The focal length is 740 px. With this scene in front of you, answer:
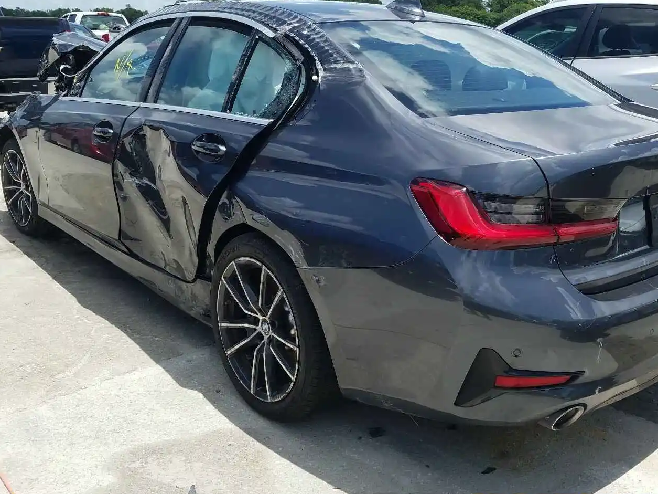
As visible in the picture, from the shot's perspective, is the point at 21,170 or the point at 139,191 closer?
the point at 139,191

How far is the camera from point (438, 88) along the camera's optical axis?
108 inches

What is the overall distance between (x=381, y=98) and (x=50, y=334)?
2234 millimetres

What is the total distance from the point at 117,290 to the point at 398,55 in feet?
7.81

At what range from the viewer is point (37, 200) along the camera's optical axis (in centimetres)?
487

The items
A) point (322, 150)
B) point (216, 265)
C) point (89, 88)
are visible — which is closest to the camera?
point (322, 150)

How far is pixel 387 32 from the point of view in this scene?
3.07m

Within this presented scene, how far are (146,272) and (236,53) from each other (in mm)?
1195

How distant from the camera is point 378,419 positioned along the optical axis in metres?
3.02

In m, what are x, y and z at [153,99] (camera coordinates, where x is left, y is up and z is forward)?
(0.84, 0.70, 3.56)

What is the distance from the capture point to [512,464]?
270 cm

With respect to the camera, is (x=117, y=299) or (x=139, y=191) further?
(x=117, y=299)

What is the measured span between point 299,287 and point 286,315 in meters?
0.21

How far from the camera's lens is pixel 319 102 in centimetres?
270

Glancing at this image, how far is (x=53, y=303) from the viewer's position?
13.8 ft

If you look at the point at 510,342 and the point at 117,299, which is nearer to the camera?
the point at 510,342

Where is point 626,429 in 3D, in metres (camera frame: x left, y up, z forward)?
(-1.18, -0.72, 2.90)

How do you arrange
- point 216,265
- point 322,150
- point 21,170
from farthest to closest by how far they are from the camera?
1. point 21,170
2. point 216,265
3. point 322,150

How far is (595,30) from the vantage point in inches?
224

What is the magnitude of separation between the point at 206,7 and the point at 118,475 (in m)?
2.12

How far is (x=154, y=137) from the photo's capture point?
133 inches

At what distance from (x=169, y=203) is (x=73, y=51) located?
200 centimetres

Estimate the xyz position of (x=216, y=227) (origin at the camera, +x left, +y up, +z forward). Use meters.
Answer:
(0.45, 0.08, 3.02)
